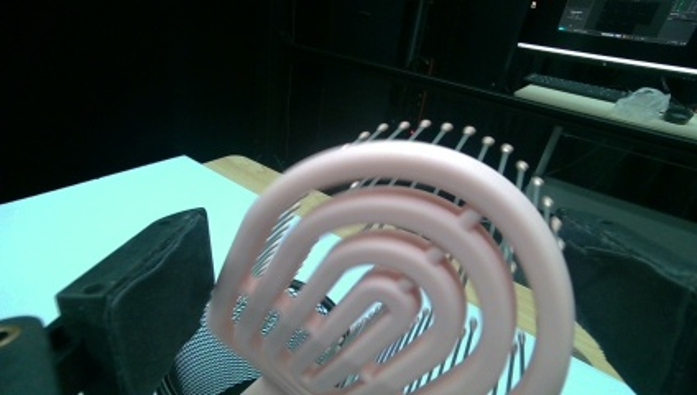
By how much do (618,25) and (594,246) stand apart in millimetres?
1483

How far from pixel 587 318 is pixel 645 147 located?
95.6 centimetres

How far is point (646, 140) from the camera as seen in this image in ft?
2.60

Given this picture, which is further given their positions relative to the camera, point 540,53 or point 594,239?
point 540,53

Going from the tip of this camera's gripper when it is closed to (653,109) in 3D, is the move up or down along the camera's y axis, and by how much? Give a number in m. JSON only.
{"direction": "up", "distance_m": 0.230}

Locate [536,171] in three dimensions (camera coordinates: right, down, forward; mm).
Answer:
(762, -102, 1436)

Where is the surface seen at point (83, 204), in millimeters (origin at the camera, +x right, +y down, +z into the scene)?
(-300, 9, 402)

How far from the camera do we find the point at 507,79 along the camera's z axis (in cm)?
134.9

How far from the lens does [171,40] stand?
1.10 metres

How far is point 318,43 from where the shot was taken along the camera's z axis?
1.39 meters

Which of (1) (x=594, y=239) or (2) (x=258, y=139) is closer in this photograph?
(1) (x=594, y=239)

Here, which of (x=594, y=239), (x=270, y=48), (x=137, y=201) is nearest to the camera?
(x=594, y=239)

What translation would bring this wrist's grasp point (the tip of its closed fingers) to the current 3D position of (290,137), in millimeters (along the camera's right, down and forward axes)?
(-248, -255, 1373)

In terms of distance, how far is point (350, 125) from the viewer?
153.7cm

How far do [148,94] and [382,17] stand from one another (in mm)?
849

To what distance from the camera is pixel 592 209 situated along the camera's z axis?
140.4 centimetres

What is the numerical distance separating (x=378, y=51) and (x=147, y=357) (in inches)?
56.78

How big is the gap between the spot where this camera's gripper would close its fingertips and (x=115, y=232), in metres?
0.36

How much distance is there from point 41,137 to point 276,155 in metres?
0.74

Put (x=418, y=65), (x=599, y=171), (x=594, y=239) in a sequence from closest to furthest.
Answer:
(x=594, y=239)
(x=599, y=171)
(x=418, y=65)

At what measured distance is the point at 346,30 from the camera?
1363 mm

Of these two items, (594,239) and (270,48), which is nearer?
(594,239)

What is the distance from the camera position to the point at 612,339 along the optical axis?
7.1 centimetres

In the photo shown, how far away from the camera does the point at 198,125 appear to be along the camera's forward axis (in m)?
1.28

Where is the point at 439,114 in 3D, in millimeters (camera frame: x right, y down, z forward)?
(454, -409, 1765)

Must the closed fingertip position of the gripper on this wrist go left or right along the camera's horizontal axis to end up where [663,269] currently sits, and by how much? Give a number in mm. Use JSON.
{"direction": "right", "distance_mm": 46}

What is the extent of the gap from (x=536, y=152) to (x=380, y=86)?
2.246 ft
